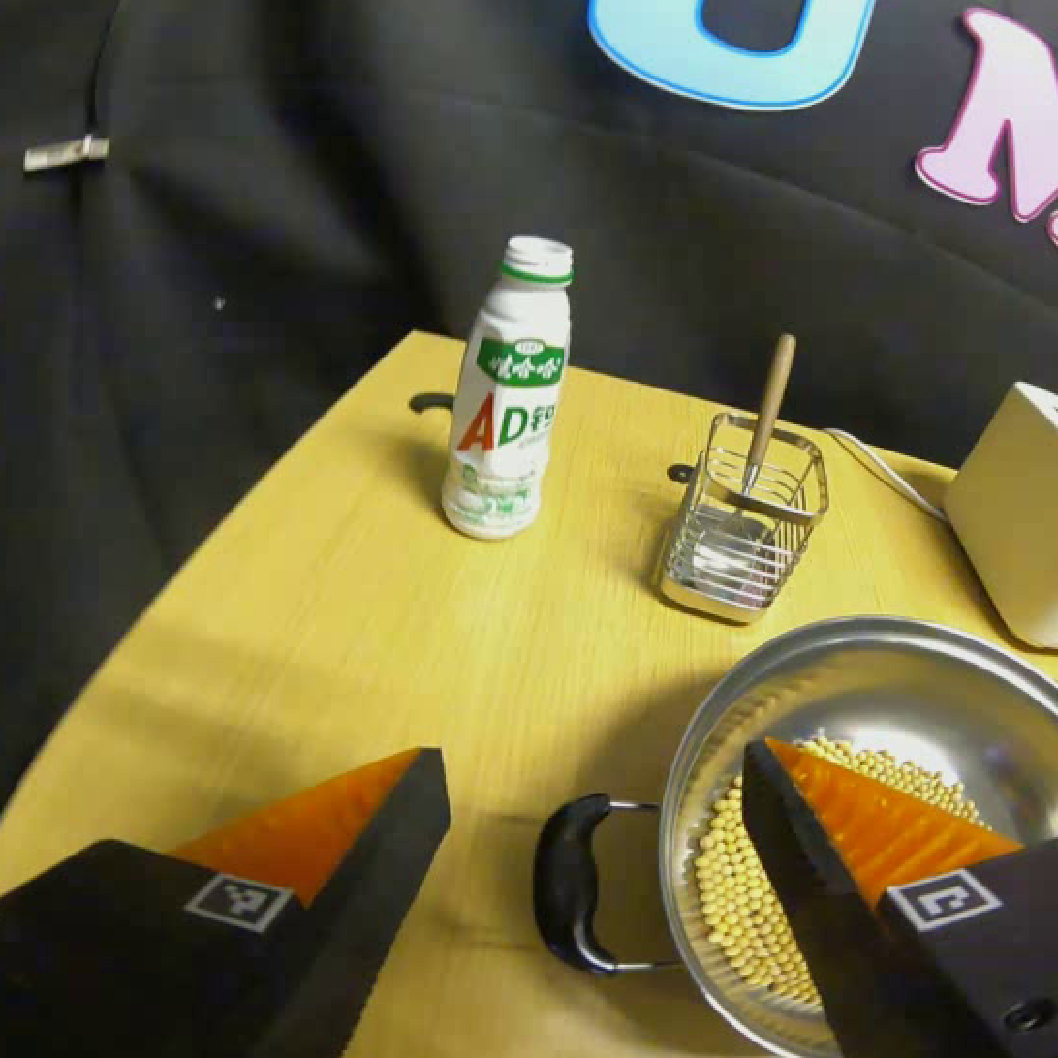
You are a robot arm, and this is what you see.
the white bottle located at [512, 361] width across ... 56 mm
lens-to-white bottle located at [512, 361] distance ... 321 mm
